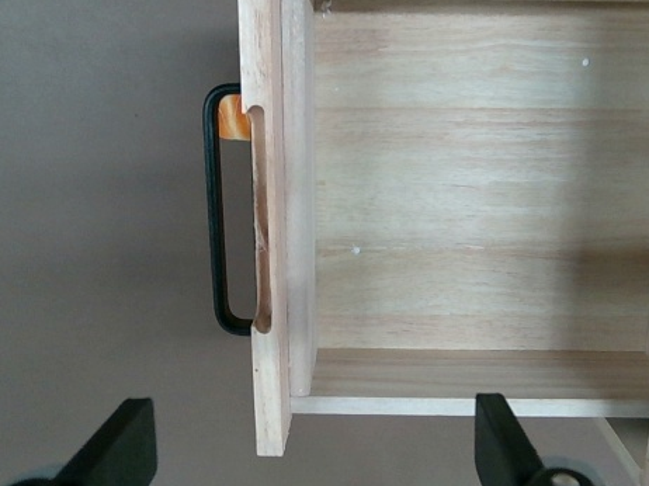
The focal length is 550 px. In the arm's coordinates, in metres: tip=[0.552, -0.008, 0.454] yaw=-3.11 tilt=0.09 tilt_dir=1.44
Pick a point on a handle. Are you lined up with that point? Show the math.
Handle: pixel (219, 212)
Where the gripper would land: (338, 193)
Offset right in the image ≈ -0.075 m
Offset up in the image ≈ -0.002 m
Image right, in the arm's axes = (cos(yaw), sin(yaw)) = (cos(-3.11), sin(-3.11)) = (-1.000, -0.032)
Image up, in the arm's axes = (-sin(yaw), cos(yaw)) = (0.032, -1.000)
Move = offset right × image right + offset up × image up = -0.075 × (-1.000, -0.032) + (-0.002) × (0.032, -1.000) = (0.075, 0.004) m
Target = tip + move = (0.552, -0.008) + (0.075, 0.004) = (0.627, -0.004) m
Length of the move = √(0.075² + 0.004²) = 0.075 m
Lined up (within 0.02 m)? 0.075 ≥ 0.02, so no
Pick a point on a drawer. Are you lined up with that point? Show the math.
Drawer: pixel (489, 183)
Where the gripper would land: (338, 193)
Offset right in the image ≈ 0.110 m
Offset up in the image ≈ 0.006 m
Image right, in the arm's axes = (cos(yaw), sin(yaw)) = (cos(-3.11), sin(-3.11)) = (-1.000, -0.032)
Image up, in the arm's axes = (-sin(yaw), cos(yaw)) = (0.032, -1.000)
Move = offset right × image right + offset up × image up = 0.110 × (-1.000, -0.032) + 0.006 × (0.032, -1.000) = (-0.110, -0.010) m
Target = tip + move = (0.552, -0.008) + (-0.110, -0.010) = (0.442, -0.018) m
Length of the move = √((-0.110)² + (-0.010)²) = 0.110 m
Lined up (within 0.02 m)? 0.110 ≥ 0.02, so no
